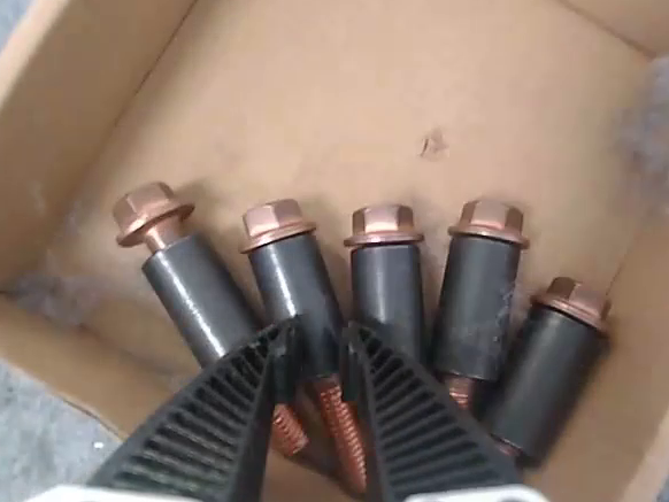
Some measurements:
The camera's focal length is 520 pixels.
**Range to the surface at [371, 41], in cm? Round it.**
14cm.

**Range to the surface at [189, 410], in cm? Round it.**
9cm.

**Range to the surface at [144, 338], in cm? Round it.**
13cm.

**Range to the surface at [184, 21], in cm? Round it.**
14cm.

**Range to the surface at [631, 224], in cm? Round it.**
13cm.

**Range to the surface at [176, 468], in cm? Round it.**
8cm.

